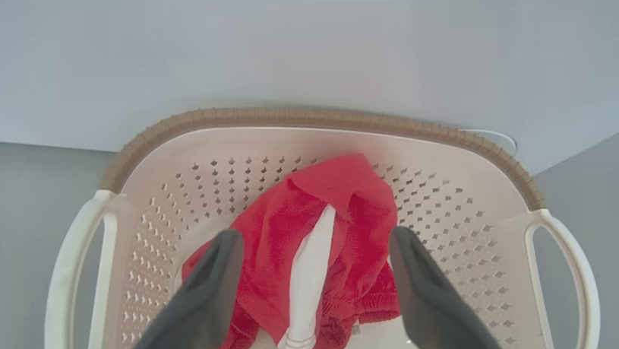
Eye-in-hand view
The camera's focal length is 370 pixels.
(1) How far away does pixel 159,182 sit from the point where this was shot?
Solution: 9.7 in from the camera.
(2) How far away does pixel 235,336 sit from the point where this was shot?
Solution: 11.7 in from the camera.
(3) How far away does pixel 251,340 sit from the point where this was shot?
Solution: 11.8 in from the camera.
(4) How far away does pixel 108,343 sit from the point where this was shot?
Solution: 7.7 in from the camera.
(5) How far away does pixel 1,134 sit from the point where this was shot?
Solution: 12.0 in from the camera.
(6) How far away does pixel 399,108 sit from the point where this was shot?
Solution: 10.4 in from the camera.
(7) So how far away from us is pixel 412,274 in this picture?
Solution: About 3.3 in.
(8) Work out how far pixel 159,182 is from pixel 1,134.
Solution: The distance is about 6.7 in.
